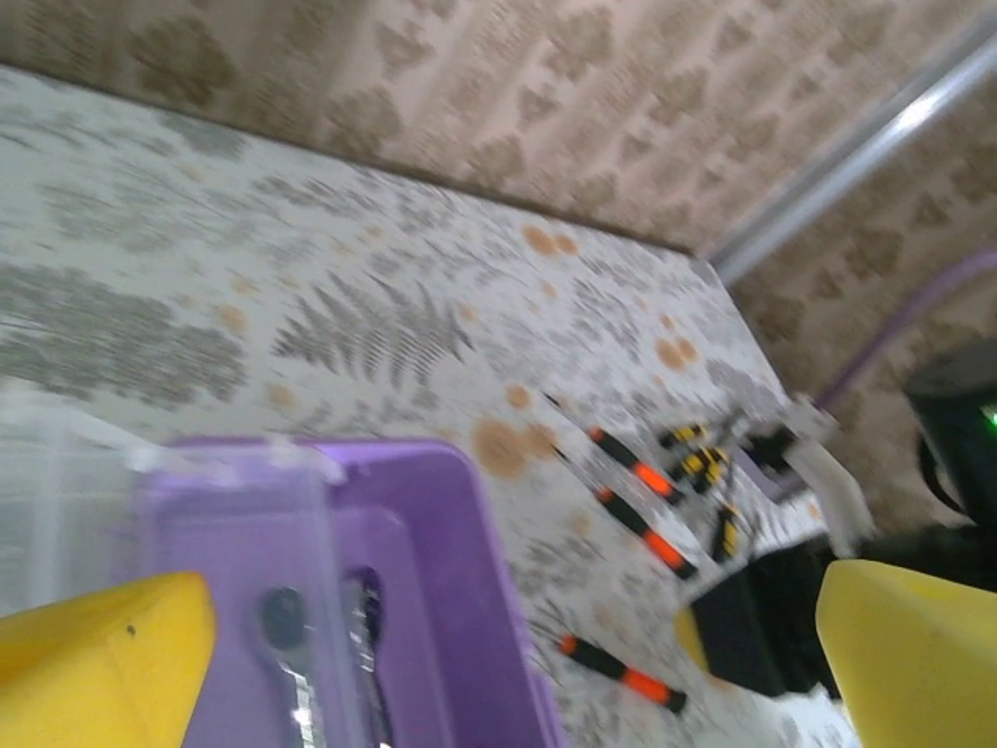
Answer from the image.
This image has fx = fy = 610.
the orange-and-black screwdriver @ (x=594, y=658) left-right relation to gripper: right
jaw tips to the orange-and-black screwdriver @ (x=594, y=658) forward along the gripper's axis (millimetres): 186
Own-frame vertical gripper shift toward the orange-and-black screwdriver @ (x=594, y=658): down
